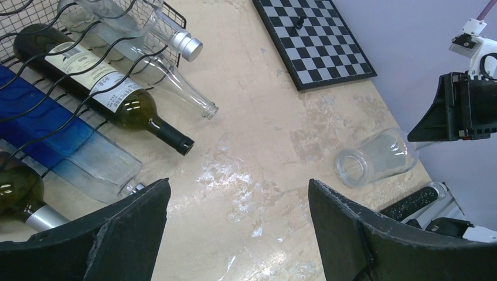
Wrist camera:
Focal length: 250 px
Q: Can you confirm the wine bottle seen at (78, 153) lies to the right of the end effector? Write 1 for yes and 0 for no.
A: 0
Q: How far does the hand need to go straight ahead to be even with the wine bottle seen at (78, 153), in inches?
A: ~5.0 in.
